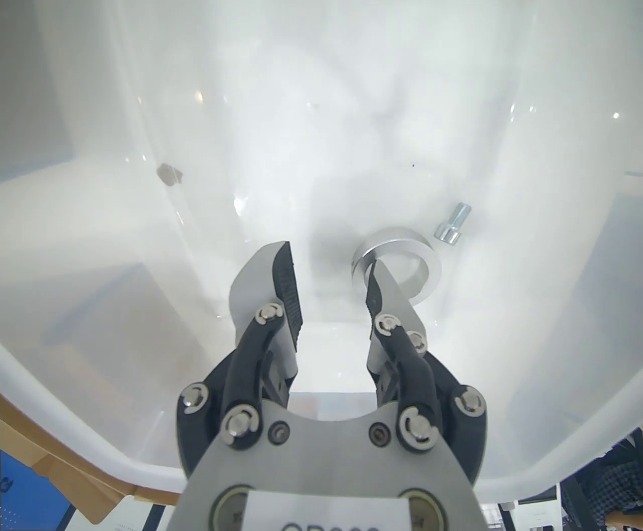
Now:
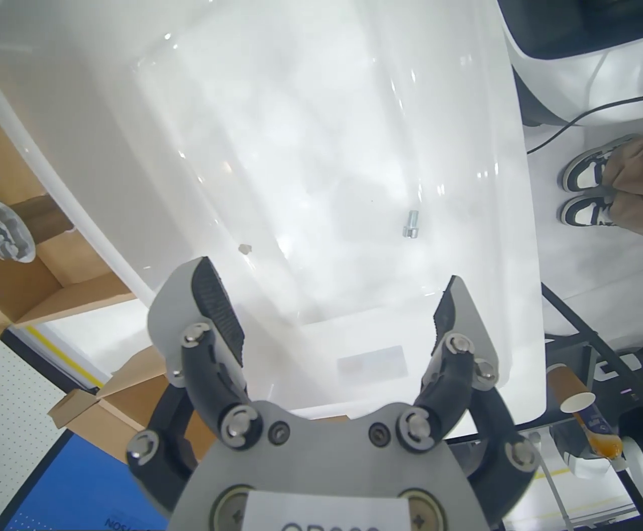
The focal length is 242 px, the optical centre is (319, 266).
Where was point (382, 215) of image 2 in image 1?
[417, 200]
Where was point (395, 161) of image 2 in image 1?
[475, 119]
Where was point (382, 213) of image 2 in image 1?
[418, 197]
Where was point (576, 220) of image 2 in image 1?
hidden
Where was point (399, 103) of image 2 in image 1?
[521, 27]
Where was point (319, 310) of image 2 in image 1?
hidden
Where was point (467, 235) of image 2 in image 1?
[506, 265]
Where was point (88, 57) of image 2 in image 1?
out of view
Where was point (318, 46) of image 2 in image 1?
out of view
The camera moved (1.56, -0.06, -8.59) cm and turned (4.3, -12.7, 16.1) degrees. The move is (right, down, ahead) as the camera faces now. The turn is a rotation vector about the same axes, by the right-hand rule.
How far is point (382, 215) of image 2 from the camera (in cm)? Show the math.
Match in image 1: (417, 200)
Lens distortion: small
With the camera's turn undone = (417, 200) rotated by (-4.3, 12.7, -16.1) degrees = (460, 178)
Shift in x = 460 - 382 = 78 px
Pixels from centre = 460 - 319 = 141 px
Depth = (focal length · move right - pixels from centre · move ahead) / shift = (242 · 1.56 - 141 · (-8.59)) / 78 = (377.52 - (-1211.19)) / 78 = 1588.71 / 78 = 20.4 cm
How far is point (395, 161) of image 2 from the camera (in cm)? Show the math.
Match in image 1: (475, 119)
Lens distortion: too large to triangulate
Depth by eye ≈ 18.1 cm
